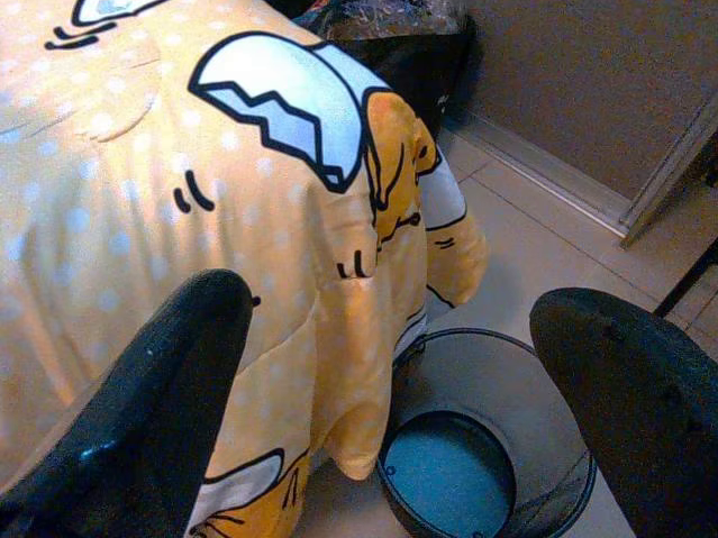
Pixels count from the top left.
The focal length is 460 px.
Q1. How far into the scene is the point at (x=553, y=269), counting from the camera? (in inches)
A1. About 36.6 inches.

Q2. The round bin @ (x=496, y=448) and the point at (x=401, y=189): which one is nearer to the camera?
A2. The closer one is the point at (x=401, y=189).

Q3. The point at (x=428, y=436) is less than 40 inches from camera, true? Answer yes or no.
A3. yes

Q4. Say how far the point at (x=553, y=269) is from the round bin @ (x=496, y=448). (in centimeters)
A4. Roughly 40.7 centimeters in a straight line.

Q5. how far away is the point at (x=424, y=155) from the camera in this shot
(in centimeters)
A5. 42.8 centimeters from the camera.

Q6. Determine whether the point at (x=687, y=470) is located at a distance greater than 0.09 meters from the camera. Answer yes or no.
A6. no

